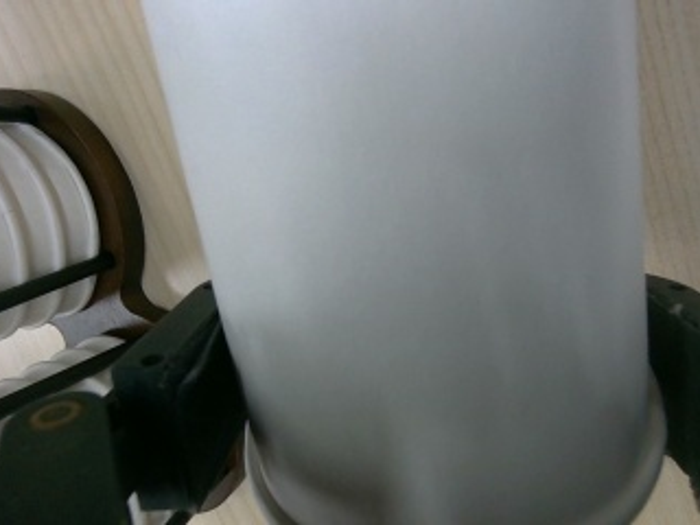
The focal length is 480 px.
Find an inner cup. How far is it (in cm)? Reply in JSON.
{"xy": [416, 250], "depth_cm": 4.7}
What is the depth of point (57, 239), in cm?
17.4
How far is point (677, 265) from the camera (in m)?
0.126
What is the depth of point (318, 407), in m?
0.055
